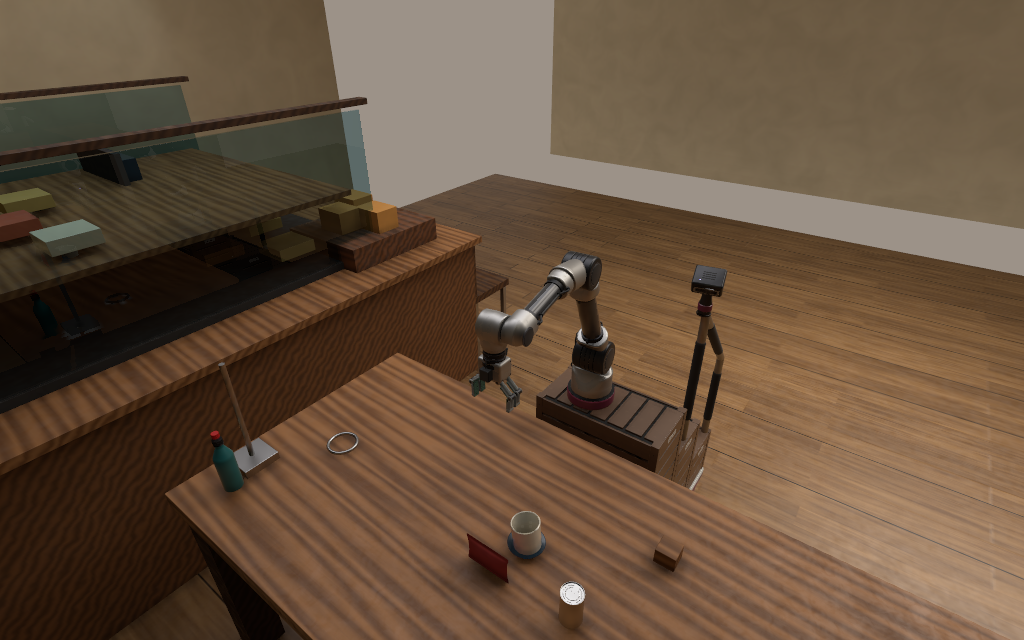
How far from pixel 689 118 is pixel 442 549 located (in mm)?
7394

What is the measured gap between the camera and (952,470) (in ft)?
9.38

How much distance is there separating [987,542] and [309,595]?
9.620ft

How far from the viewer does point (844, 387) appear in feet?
11.44

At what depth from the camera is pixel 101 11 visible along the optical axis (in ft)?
11.54

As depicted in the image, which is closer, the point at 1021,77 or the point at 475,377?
the point at 475,377

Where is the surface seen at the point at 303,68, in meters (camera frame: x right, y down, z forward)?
(-1.827, -2.204, 4.724)

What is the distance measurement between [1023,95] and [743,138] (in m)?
2.72

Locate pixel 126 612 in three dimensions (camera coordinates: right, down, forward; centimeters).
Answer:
(-154.3, 117.1, 215.8)

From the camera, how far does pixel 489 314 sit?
140.1cm

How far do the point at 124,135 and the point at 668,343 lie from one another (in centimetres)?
335.3

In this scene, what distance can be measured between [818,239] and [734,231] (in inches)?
32.77

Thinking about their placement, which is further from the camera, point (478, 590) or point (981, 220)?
point (981, 220)

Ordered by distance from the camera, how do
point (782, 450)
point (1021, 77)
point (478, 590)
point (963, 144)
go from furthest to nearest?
point (963, 144) > point (1021, 77) > point (782, 450) > point (478, 590)

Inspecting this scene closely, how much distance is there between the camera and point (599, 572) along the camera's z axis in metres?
1.46

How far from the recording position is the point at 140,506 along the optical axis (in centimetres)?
207.6

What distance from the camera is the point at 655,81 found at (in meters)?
7.57

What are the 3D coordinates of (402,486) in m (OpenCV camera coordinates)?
(-0.352, 0.535, 1.731)

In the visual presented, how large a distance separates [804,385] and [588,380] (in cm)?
224.7

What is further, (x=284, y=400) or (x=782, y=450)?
(x=782, y=450)

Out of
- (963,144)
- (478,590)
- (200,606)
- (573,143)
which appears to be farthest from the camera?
(573,143)

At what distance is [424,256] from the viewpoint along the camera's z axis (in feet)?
9.78

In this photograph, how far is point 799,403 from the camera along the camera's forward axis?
335.0cm
